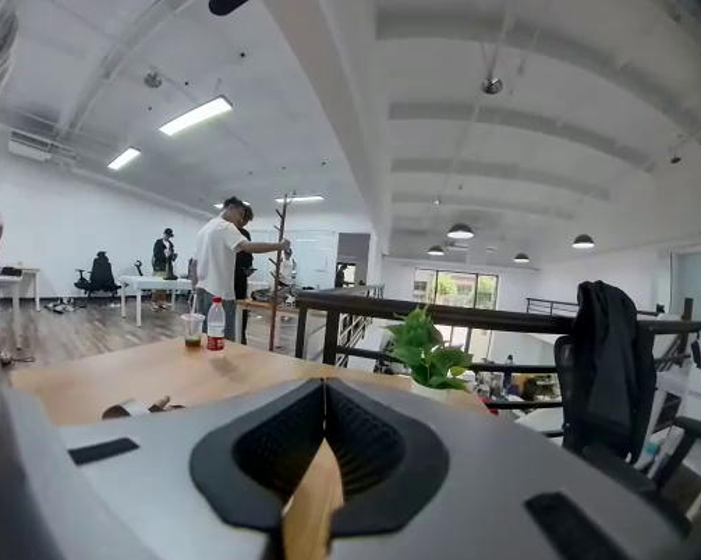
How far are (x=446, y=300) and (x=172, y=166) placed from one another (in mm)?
9340

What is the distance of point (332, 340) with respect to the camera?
3.081ft

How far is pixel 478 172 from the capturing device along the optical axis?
162.86 inches

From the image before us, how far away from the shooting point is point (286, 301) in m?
2.030

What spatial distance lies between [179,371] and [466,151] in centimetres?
511.2

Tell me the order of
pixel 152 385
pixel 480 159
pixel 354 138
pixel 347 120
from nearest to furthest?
pixel 152 385, pixel 347 120, pixel 354 138, pixel 480 159

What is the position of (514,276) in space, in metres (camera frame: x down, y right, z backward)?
(-0.103, 5.949, -6.745)

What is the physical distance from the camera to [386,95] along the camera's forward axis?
2.554 m

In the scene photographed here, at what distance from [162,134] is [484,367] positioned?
580.5 cm

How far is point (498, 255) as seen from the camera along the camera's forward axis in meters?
6.785

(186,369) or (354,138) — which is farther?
(354,138)

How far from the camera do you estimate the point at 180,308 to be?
161.25 inches

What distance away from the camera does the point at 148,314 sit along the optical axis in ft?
10.383

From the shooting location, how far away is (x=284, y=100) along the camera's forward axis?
8.441 feet

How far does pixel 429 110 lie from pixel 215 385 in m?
4.140

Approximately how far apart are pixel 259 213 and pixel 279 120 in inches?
147.73

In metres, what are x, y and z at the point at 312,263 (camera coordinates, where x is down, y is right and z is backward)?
(-0.483, -1.124, -6.222)

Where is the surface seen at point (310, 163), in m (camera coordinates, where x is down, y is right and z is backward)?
(-2.788, -0.915, -4.565)

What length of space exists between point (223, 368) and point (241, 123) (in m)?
4.235

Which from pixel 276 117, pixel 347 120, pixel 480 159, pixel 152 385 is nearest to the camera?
pixel 152 385

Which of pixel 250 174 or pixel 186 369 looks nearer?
pixel 186 369

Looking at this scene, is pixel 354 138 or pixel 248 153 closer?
pixel 354 138

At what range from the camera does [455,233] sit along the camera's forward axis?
4.256 meters
